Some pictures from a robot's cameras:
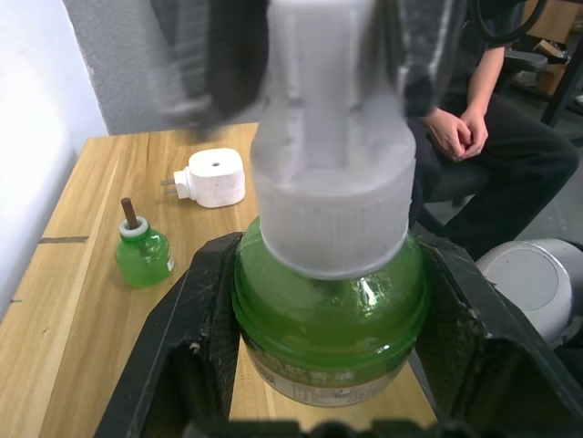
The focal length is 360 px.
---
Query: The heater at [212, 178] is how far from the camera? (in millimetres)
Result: 363
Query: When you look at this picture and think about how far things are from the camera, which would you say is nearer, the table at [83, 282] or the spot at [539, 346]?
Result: spot at [539, 346]
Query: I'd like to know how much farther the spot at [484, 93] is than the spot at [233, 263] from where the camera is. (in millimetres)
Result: 782
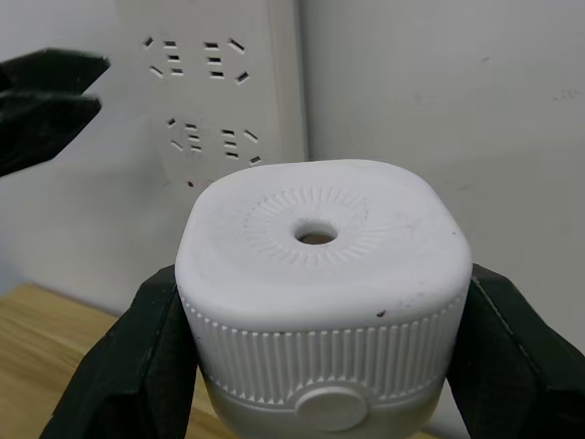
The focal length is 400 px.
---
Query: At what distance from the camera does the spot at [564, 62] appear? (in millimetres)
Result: 153
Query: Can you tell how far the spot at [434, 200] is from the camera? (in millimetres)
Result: 86
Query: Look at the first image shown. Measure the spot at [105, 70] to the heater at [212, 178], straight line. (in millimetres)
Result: 392
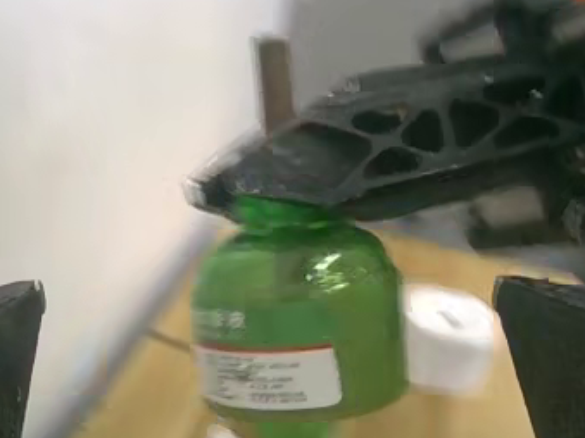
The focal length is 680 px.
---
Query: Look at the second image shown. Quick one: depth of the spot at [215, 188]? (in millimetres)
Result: 95
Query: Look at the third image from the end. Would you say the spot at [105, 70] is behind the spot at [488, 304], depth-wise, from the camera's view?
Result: yep
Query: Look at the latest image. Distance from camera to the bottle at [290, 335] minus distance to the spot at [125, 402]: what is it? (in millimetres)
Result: -242
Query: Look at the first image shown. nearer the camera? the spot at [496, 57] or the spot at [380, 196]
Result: spot at [380, 196]
